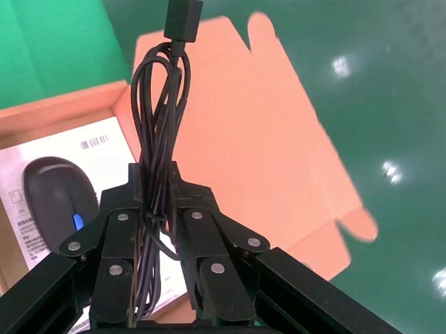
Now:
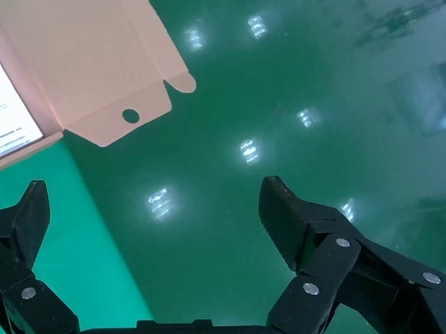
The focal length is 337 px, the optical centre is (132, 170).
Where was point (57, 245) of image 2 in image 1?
out of view
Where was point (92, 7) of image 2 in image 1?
[258, 130]
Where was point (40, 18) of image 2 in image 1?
[204, 148]
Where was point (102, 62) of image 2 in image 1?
[267, 200]
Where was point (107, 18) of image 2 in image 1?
[274, 143]
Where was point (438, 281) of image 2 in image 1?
on the gripper
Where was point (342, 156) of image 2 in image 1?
out of view
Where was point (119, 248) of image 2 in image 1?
out of view
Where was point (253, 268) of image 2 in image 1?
out of view
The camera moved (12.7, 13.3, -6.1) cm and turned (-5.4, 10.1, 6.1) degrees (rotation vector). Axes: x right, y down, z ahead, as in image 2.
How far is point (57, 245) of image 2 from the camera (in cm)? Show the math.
In image 1: out of view, so can't triangulate
Estimated depth ≈ 42.4 cm
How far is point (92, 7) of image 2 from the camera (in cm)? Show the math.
In image 1: (258, 130)
Lens distortion: small
Without the rotation = (258, 130) rotated by (5.4, -10.1, -6.1) degrees = (189, 90)
Parallax in x = 189 − 92 = 97 px
Pixels from centre = 189 − 132 = 57 px
Depth = (focal length × move right − pixels from centre × move ahead) / parallax = (337 × 12.7 − 57 × (-6.1)) / 97 = (4279.9 − (-347.7)) / 97 = 4627.6 / 97 = 47.7 cm
